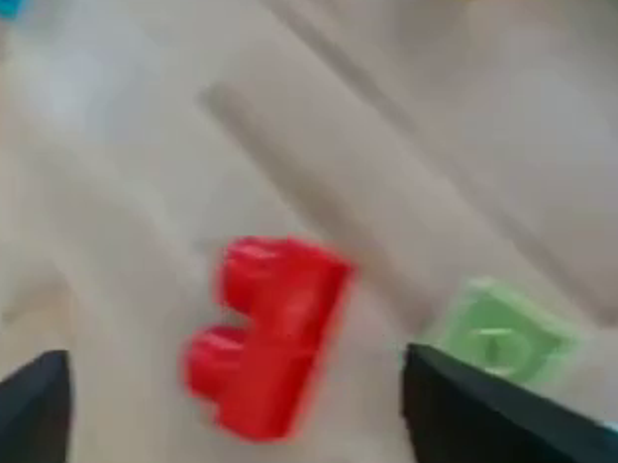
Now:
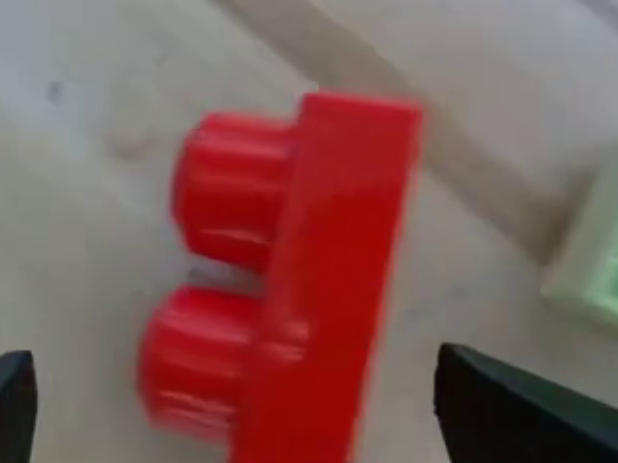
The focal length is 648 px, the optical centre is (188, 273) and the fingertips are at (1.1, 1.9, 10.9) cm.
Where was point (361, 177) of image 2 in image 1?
[302, 282]
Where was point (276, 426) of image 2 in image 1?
[245, 397]
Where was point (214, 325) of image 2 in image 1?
[224, 345]
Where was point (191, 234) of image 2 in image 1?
[222, 297]
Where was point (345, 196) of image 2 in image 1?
[295, 290]
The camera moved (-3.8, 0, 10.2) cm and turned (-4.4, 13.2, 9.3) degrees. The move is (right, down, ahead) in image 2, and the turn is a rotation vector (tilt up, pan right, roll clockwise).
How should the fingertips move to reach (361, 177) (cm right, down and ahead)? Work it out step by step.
Match in image 1: (302, 282)
Lens distortion: small
Without the rotation = (302, 282) rotated by (4.4, -13.2, -9.3) degrees = (148, 226)
Disparity in x = 148 - 361 = -213 px
Pixels from centre = 148 - 188 = -40 px
Depth = (focal length * move right - pixels from centre * move ahead) / disparity = (648 * (-3.8) - (-40) * 10.2) / (-213) = (-2462.4 - (-408)) / (-213) = -2054.4 / (-213) = 9.6 cm
Right of the camera = (x - centre x) * depth / focal length = (361 - 188) * 9.6 / 648 = 2.6 cm
Down from the camera = (y - centre y) * depth / focal length = (177 - 273) * 9.6 / 648 = -1.4 cm
Offset = (right, down, depth) - fingertips = (2.6, -1.4, 9.6) - (1.1, 1.9, 10.9) = (1.5, -3.3, -1.3) cm
Between the fingers? no
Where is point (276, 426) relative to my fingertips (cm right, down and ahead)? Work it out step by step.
Match in image 1: (245, 397)
Lens distortion: small
Without the rotation = (245, 397) rotated by (4.4, -13.2, -9.3) degrees = (111, 348)
Disparity in x = 111 - 276 = -165 px
Pixels from centre = 111 - 188 = -77 px
Depth = (focal length * move right - pixels from centre * move ahead) / disparity = (648 * (-3.8) - (-77) * 10.2) / (-165) = (-2462.4 - (-785.4)) / (-165) = -1677 / (-165) = 10.2 cm
Right of the camera = (x - centre x) * depth / focal length = (276 - 188) * 10.2 / 648 = 1.4 cm
Down from the camera = (y - centre y) * depth / focal length = (426 - 273) * 10.2 / 648 = 2.4 cm
Offset = (right, down, depth) - fingertips = (1.4, 2.4, 10.2) - (1.1, 1.9, 10.9) = (0.3, 0.5, -0.7) cm
Between the fingers? yes
